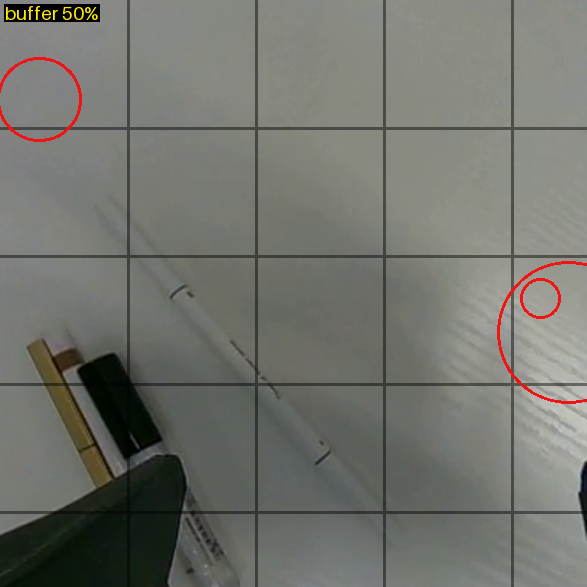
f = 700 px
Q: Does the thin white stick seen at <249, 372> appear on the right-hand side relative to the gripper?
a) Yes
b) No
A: b) No
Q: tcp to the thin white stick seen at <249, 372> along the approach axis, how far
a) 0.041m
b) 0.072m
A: b) 0.072m
